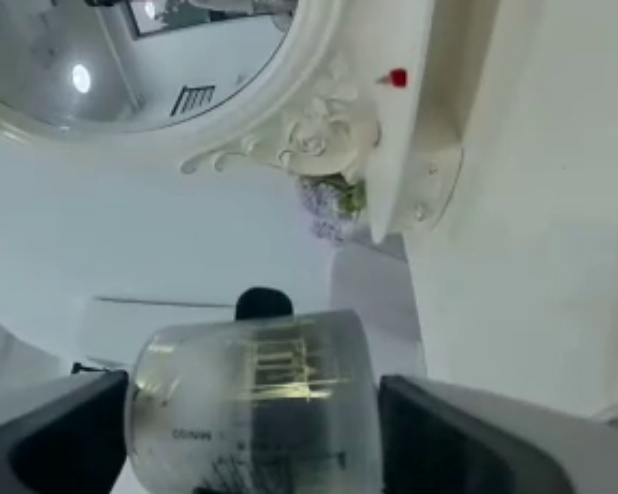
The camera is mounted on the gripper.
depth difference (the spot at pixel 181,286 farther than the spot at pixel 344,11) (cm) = 72.1
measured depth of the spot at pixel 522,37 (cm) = 23.2
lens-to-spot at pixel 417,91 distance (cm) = 29.8
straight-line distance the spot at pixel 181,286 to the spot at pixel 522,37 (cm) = 106.8
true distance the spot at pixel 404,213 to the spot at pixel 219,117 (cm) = 30.0
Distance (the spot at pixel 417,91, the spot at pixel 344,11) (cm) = 13.2
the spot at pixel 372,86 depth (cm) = 41.1
